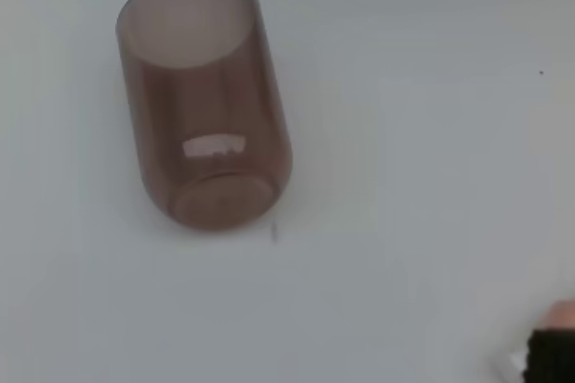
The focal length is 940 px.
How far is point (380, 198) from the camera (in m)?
0.441
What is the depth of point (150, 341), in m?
0.397
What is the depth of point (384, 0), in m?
0.515
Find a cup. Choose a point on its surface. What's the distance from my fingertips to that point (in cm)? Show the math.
Where the fingertips would meet: pixel (211, 365), depth ≈ 12.4 cm
Cup: pixel (204, 108), depth ≈ 39.7 cm
Ahead = object depth − fingertip depth = 39.7 − 12.4 = 27.3 cm
Right of the fingertips ≈ 0.5 cm
Down from the fingertips ≈ -4.2 cm
Distance = √(ahead² + right² + down²) = √(27.3² + 0.5² + (-4.2)²) = 27.6 cm
